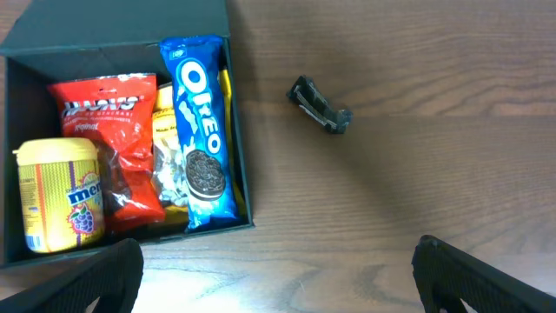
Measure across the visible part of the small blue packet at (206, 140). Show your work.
Physical size ≈ 16.8 cm
Edge pixels: (190, 37), (219, 221)
Size in the image = sqrt((219 - 190)^2 + (221 - 37)^2) = 186 px
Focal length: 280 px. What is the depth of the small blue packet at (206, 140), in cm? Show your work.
Distance = focal length * physical size / size in the image = 280 * 16.8 / 186 = 25.3 cm
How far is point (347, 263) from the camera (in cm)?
32.4
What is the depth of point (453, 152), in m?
0.365
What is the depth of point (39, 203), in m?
0.221
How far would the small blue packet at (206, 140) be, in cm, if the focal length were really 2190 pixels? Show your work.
Distance = focal length * physical size / size in the image = 2190 * 16.8 / 186 = 197.8 cm
